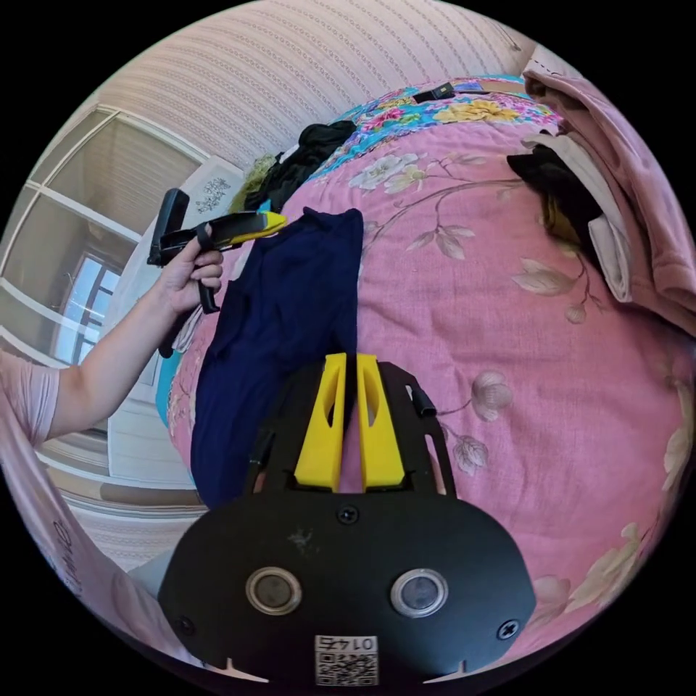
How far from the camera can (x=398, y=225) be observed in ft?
0.663

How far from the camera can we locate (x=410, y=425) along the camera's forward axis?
0.075m

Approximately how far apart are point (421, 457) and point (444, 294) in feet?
0.458

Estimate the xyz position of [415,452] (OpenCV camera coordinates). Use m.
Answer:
(0.023, 0.034, 0.065)

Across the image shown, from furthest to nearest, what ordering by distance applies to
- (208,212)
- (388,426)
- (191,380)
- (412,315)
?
1. (208,212)
2. (191,380)
3. (412,315)
4. (388,426)

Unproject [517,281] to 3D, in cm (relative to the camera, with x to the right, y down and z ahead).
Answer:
(13.3, -6.0, 12.1)

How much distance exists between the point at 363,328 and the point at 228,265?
0.584 meters

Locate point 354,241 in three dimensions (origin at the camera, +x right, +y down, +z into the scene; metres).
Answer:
(0.006, -0.143, 0.230)

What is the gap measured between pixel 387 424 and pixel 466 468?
0.085m

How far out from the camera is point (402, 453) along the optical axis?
0.066m

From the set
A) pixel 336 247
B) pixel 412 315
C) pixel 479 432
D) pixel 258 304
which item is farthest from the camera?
pixel 258 304

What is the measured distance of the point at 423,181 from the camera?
19.4cm

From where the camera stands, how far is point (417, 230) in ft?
0.610

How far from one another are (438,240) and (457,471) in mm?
200

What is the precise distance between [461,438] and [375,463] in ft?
0.288

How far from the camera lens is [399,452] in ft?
0.217

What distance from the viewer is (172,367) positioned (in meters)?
0.755

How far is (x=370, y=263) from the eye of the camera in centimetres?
21.2

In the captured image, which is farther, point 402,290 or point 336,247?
point 336,247

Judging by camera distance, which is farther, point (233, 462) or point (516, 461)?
point (233, 462)

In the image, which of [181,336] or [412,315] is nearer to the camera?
[412,315]

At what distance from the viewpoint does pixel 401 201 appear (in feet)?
0.680

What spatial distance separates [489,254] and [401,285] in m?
0.087
